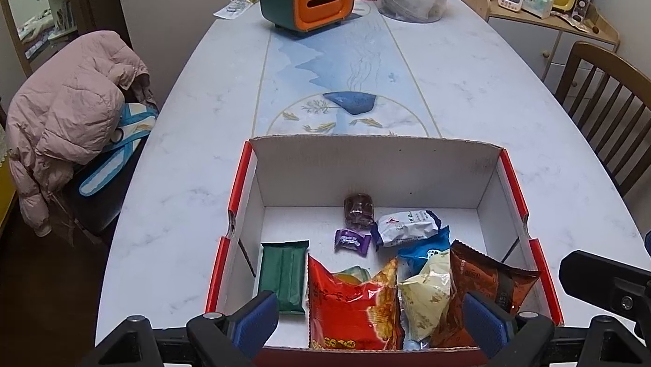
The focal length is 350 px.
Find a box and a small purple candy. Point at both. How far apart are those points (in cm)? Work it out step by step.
Box: pixel (292, 184), depth: about 39.9 cm
Small purple candy: pixel (347, 239), depth: about 39.2 cm
Difference across the image: about 8.9 cm
Depth difference = 39.9 - 39.2 = 0.7 cm
Total distance = sqrt(difference across the image^2 + depth difference^2) = sqrt(8.9^2 + 0.7^2) = 8.9 cm
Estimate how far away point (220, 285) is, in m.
0.253
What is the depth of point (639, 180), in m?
0.980
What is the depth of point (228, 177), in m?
0.455
